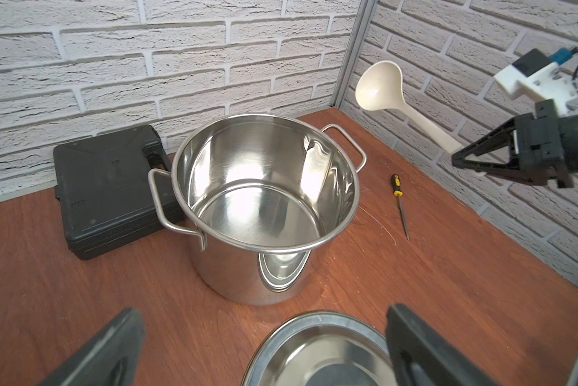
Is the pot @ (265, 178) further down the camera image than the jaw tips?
no

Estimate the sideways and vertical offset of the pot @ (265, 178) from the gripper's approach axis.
1 mm left; 165 mm down

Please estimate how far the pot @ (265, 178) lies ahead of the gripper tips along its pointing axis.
397 mm

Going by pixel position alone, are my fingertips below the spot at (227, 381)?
no

